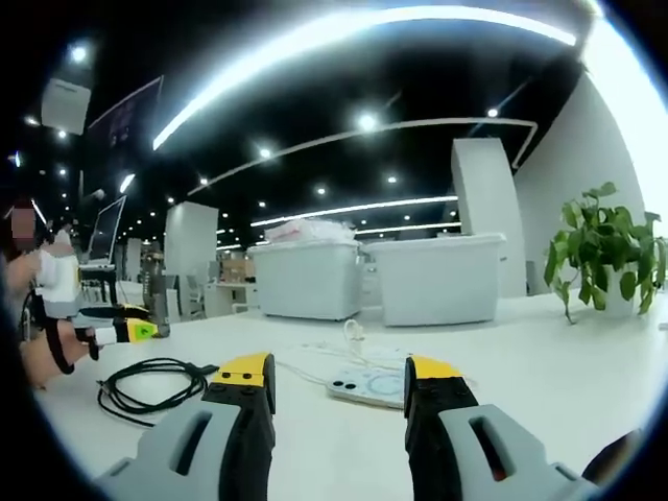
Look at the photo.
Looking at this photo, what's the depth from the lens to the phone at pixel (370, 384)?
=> 0.25 meters
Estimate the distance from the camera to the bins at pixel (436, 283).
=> 0.56 meters
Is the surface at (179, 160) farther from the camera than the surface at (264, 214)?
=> no
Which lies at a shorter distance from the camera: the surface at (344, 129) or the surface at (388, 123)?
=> the surface at (388, 123)
